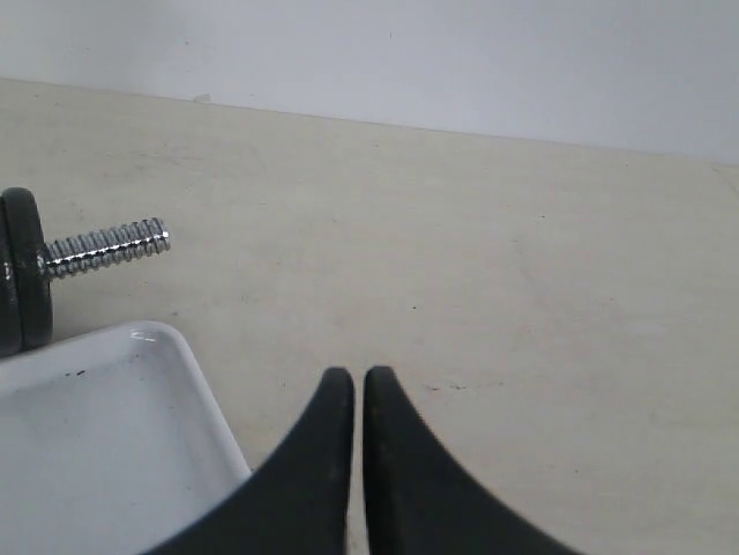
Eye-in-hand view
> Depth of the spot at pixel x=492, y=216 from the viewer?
~53 cm
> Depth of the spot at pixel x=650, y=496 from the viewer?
~31 cm
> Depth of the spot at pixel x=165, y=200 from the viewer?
~50 cm
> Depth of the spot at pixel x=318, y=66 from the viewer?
~65 cm
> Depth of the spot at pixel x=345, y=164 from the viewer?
~59 cm
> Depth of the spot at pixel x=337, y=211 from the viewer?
~51 cm
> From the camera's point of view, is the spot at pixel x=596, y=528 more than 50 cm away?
no
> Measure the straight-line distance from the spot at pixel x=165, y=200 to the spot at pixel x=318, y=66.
~25 cm
